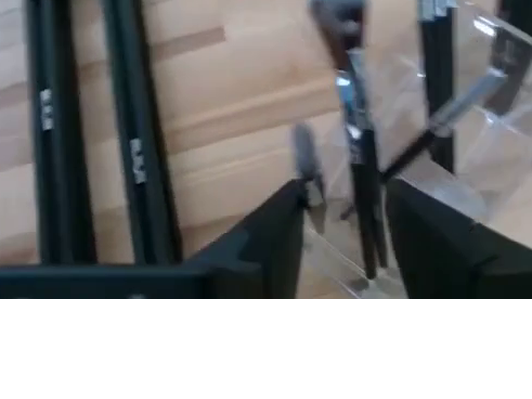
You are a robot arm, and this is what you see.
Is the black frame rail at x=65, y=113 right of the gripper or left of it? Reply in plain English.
Left, as far as I can tell.

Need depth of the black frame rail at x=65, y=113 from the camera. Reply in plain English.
That's 0.228 meters.

